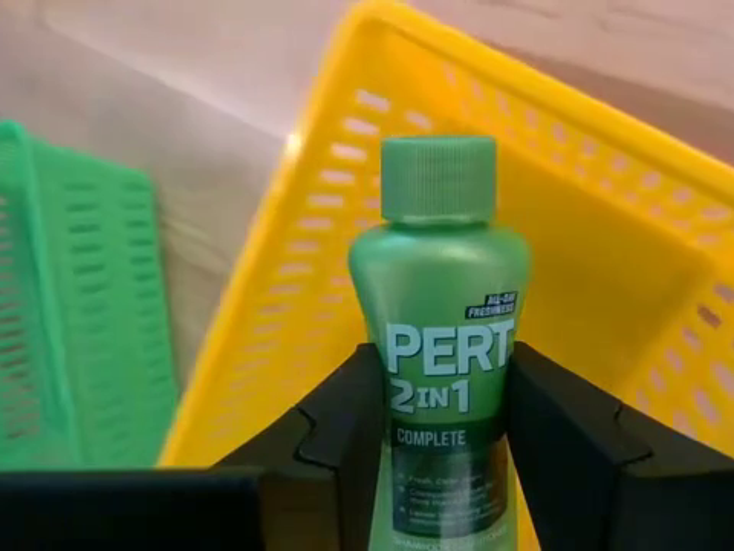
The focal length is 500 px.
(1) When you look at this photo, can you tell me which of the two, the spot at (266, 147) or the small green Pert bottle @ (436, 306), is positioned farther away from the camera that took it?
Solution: The spot at (266, 147)
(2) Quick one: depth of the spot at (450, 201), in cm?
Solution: Approx. 8.7 cm
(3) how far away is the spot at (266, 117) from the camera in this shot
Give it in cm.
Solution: Approx. 18.7 cm
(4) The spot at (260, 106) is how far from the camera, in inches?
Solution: Approx. 7.4 in
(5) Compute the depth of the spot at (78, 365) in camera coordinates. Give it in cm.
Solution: Approx. 17.9 cm
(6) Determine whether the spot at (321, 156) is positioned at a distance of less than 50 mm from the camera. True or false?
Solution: False
